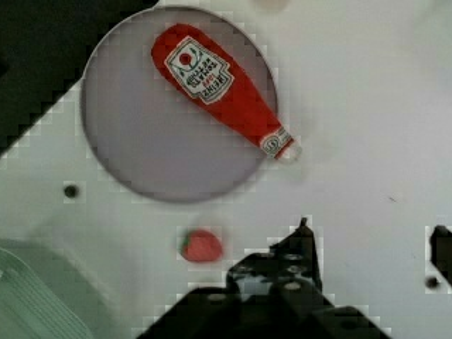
Input: Would cropping away the right half of this picture keep the part of the plate at (136, 141) in view?
Output: Yes
Input: Sweeping sideways from the photo's centre, which direction gets you to the edge without ever passing the plate at (136, 141), right or left?
Output: Right
